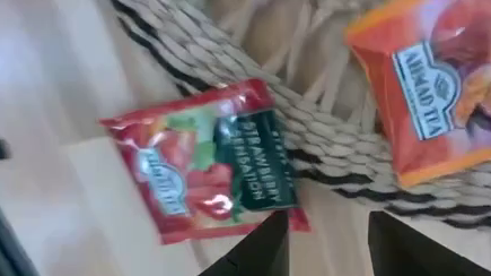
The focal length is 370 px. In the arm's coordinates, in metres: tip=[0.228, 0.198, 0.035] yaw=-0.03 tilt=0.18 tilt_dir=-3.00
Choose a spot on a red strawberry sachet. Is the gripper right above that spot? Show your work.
Red strawberry sachet: at (199, 143)
Going straight down, the gripper lands at: (340, 172)
Error right in the picture: about -0.057 m
Error up in the picture: about 0.009 m
Picture right, in the arm's axes = (cos(yaw), sin(yaw)) = (cos(-0.03), sin(-0.03)) = (1.000, -0.030)
Picture up, in the arm's axes = (-sin(yaw), cos(yaw)) = (0.030, 1.000)
Move = error right * picture right + error up * picture up = -0.057 * (1.000, -0.030) + 0.009 * (0.030, 1.000) = (-0.057, 0.011) m
Goal = tip + move = (0.228, 0.198) + (-0.057, 0.011) = (0.171, 0.209) m
Length of the move = sqrt((-0.057)^2 + 0.011^2) = 0.058 m
Lined up (within 0.02 m)? 0.058 >= 0.02, so no
